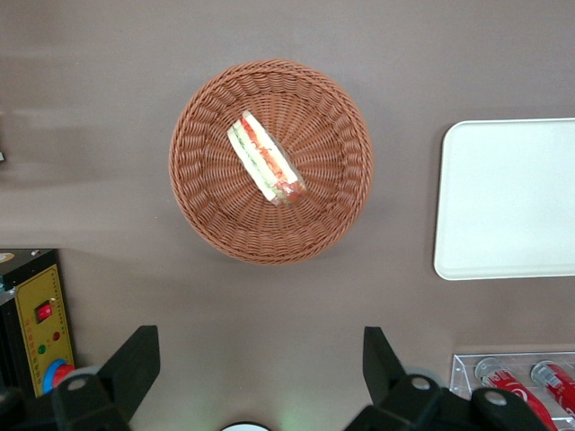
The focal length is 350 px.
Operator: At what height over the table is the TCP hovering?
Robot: Approximately 41 centimeters
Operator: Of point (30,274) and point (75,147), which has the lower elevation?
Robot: Point (75,147)
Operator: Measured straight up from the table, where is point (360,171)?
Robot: Approximately 5 centimeters
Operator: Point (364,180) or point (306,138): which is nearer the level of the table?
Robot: Point (306,138)
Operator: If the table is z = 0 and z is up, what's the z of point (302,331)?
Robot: Approximately 0 centimeters
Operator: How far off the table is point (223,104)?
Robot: Approximately 2 centimeters
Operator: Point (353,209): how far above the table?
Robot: Approximately 6 centimeters
